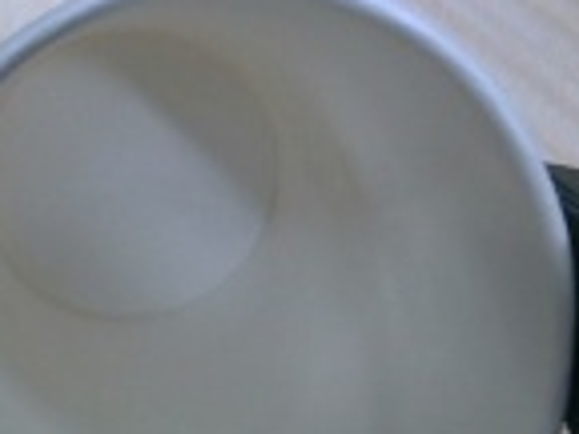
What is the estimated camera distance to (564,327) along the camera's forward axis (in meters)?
0.09

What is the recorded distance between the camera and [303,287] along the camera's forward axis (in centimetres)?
13.4

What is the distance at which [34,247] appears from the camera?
157 millimetres

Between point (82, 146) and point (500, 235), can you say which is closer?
point (500, 235)

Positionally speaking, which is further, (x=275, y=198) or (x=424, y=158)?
(x=275, y=198)

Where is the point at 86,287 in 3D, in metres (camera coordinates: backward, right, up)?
(-0.160, -0.038, -0.013)

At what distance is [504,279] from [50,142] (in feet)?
0.30

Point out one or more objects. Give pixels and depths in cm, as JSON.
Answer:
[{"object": "cup", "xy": [190, 343], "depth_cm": 14.2}]

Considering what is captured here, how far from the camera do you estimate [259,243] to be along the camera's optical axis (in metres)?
0.16

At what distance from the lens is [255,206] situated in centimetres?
16.1

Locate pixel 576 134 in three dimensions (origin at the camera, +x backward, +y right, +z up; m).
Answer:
(-0.176, 0.053, 0.016)

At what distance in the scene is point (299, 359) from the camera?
4.87 inches

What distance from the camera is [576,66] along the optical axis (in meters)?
0.17

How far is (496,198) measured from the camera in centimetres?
9.0

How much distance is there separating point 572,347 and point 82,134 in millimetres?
96

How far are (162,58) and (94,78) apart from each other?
0.01 metres
